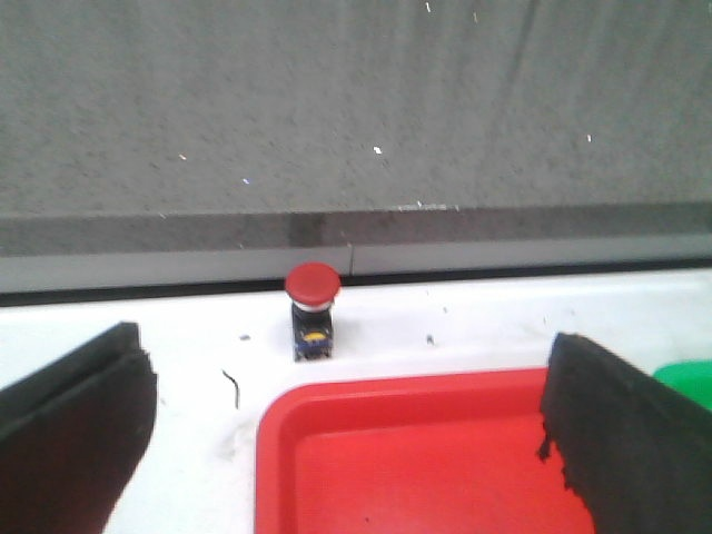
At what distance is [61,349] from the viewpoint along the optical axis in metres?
0.415

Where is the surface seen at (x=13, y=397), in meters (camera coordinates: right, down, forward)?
(-0.042, 0.019, 0.068)

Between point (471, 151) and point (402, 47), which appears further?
point (402, 47)

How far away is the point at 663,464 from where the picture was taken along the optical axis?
7.0cm

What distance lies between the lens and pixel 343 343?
0.437 m

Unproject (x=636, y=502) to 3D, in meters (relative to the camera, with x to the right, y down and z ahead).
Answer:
(0.038, 0.035, 0.074)

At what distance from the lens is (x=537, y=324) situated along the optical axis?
0.466 meters

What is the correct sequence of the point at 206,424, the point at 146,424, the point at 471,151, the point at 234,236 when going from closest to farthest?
the point at 146,424 < the point at 206,424 < the point at 234,236 < the point at 471,151

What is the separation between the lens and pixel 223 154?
454 mm

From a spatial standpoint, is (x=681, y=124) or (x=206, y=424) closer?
(x=206, y=424)

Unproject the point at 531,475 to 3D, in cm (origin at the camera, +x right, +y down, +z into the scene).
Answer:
(11.6, 15.6, 36.8)

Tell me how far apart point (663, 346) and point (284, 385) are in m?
0.314

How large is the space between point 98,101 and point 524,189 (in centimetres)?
38.5

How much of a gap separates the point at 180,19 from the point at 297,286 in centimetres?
44.6

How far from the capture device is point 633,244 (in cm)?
47.6

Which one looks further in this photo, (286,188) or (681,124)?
(681,124)

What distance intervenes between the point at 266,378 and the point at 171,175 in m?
0.173

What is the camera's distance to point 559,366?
9.4cm

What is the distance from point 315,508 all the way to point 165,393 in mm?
137

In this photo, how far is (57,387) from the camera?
7.1 centimetres

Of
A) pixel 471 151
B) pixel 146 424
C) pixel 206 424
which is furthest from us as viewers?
pixel 471 151

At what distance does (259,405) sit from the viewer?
1.288ft
